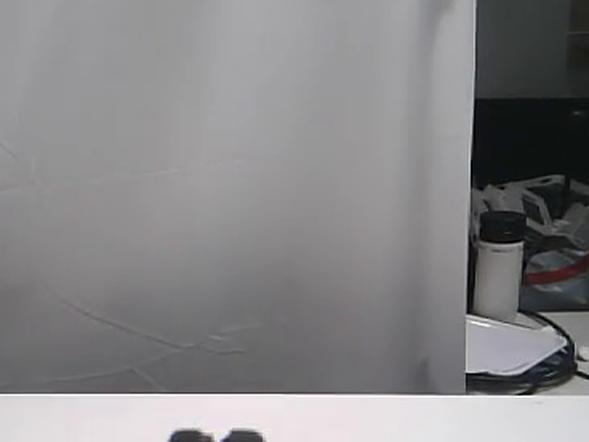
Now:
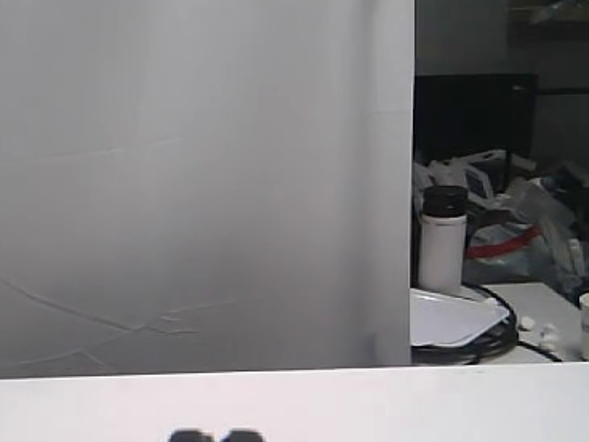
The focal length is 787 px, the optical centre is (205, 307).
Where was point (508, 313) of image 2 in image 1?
[565, 342]
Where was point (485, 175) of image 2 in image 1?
[542, 200]
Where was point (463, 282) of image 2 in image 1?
[520, 309]
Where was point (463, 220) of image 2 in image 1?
[520, 246]
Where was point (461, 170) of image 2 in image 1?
[517, 195]
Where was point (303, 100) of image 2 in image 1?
[359, 124]
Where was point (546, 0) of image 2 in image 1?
out of view
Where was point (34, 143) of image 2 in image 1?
[92, 163]
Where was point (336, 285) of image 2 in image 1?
[389, 310]
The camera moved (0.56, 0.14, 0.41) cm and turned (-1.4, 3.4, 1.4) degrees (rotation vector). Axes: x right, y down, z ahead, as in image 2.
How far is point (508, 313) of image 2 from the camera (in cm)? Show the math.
Same point in image 1: (565, 342)
Lens distortion: small
With the camera's turn undone = (565, 342) rotated by (1.4, -3.4, -1.4) degrees = (510, 314)
Shift in x = 510 - 508 = 2 px, too small to triangulate
Depth by eye ≈ 121.8 cm
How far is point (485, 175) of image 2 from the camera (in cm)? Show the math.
Same point in image 1: (542, 200)
Lens distortion: small
With the camera's turn undone = (542, 200) rotated by (1.4, -3.4, -1.4) degrees = (486, 176)
Shift in x = 486 - 485 = 1 px, too small to triangulate
Depth by eye ≈ 327.6 cm
